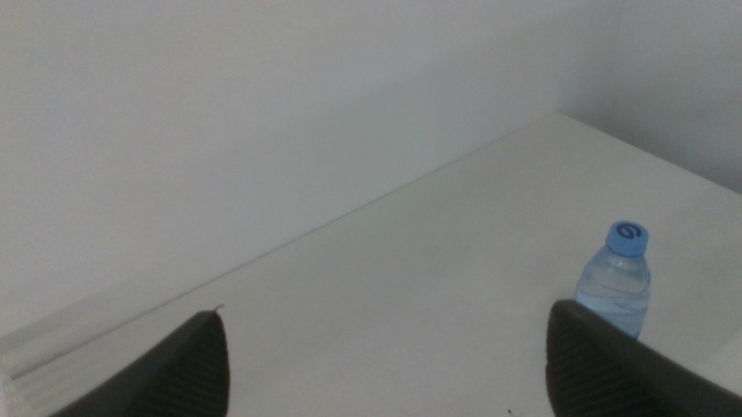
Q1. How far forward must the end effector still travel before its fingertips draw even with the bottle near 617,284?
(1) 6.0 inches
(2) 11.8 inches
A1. (2) 11.8 inches

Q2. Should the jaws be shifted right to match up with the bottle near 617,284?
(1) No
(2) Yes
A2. (2) Yes

